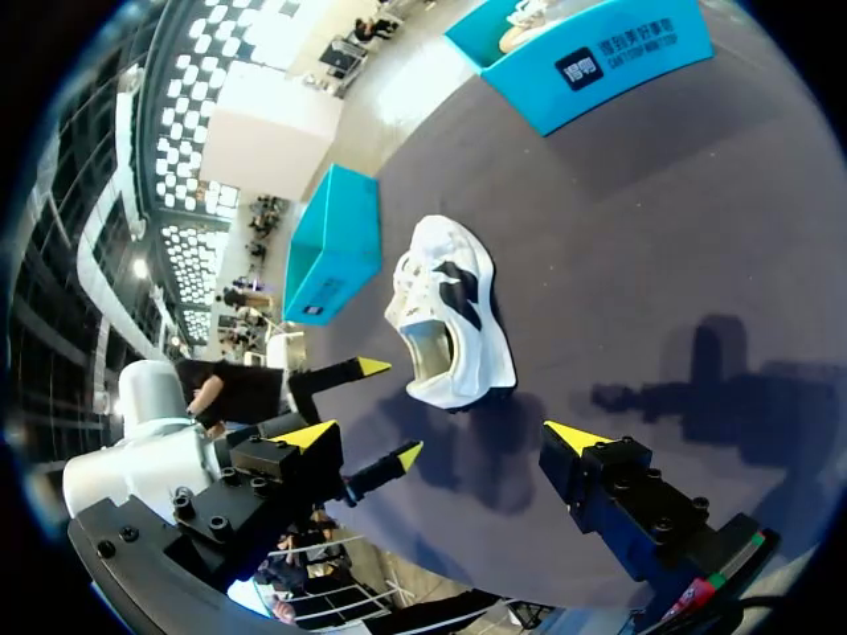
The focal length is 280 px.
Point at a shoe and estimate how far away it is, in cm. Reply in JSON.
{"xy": [440, 310], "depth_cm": 29.6}
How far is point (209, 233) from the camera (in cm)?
519.0
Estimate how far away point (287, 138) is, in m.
3.962
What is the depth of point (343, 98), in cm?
495.3
